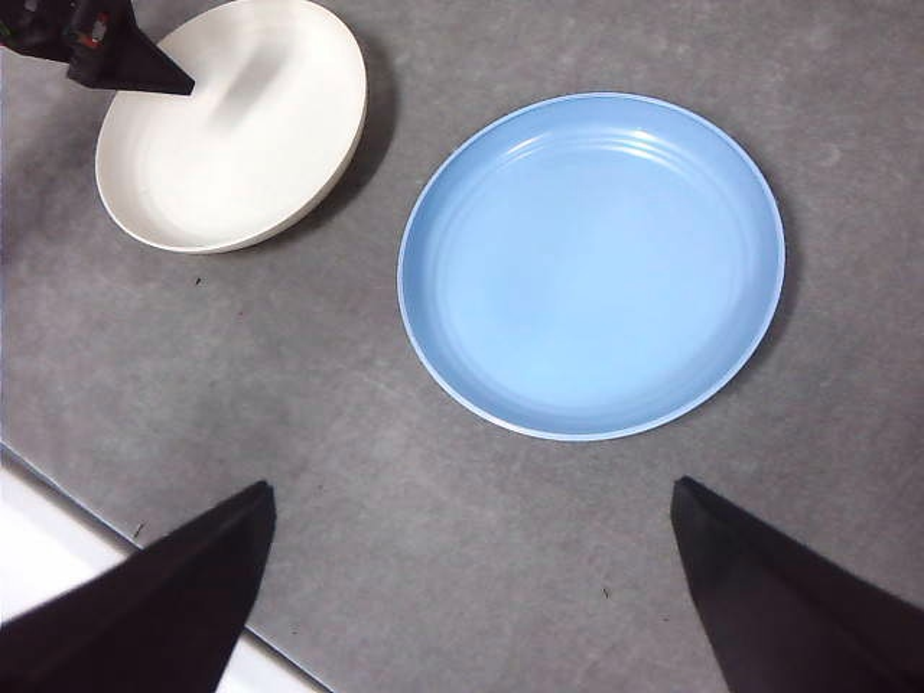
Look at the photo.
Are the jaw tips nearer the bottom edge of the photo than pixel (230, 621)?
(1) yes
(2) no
2
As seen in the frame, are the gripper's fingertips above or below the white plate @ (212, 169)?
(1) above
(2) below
2
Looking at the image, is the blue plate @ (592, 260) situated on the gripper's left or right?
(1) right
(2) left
1
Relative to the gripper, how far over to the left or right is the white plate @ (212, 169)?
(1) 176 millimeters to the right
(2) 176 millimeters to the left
2
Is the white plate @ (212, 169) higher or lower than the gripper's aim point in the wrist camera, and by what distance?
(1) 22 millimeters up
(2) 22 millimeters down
1
